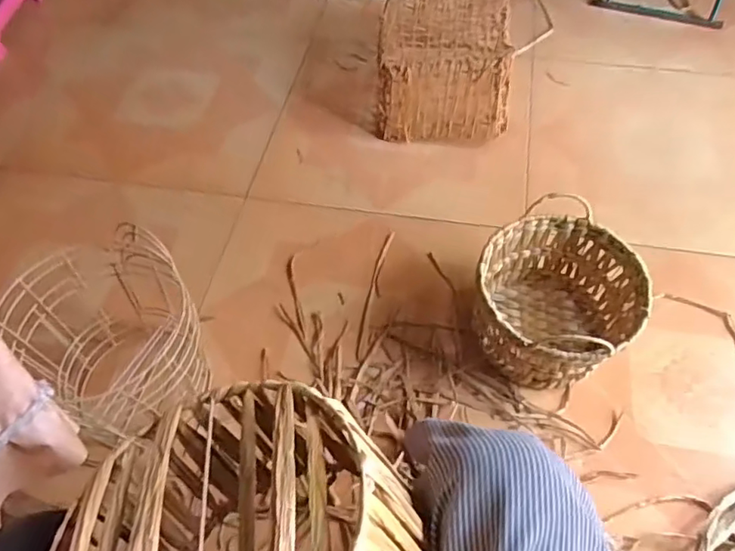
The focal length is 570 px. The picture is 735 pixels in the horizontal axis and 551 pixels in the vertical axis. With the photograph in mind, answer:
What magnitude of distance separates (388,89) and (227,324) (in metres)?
0.59

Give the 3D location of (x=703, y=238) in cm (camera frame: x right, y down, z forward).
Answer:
(65.5, -7.2, 111.3)

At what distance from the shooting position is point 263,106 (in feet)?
4.48

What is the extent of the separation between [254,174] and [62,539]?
3.146ft

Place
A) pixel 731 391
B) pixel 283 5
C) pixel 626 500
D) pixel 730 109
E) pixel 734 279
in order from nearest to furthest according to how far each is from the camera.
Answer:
1. pixel 626 500
2. pixel 731 391
3. pixel 734 279
4. pixel 730 109
5. pixel 283 5

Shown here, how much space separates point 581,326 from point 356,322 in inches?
15.86

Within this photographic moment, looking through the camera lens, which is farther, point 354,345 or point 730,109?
point 730,109

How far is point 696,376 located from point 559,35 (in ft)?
3.19

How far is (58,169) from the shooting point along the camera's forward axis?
4.047 feet

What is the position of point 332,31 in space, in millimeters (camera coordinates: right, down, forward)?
(-94, -655, 1536)

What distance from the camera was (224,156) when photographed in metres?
1.28

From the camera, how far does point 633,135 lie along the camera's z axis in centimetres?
125.0

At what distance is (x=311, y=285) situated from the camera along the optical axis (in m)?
1.08

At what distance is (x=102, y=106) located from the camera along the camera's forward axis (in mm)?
1345

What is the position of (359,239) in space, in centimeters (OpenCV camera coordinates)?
(-1.6, -7.2, 114.2)

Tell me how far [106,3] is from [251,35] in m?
0.56

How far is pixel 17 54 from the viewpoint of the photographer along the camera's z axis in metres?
1.52

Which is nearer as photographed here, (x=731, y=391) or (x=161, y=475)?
(x=161, y=475)

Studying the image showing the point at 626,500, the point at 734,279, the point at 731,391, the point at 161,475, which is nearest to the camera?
the point at 161,475

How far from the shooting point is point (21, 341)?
830mm

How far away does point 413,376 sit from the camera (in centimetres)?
96.7

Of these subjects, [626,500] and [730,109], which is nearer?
[626,500]

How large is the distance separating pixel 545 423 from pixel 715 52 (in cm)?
109.9
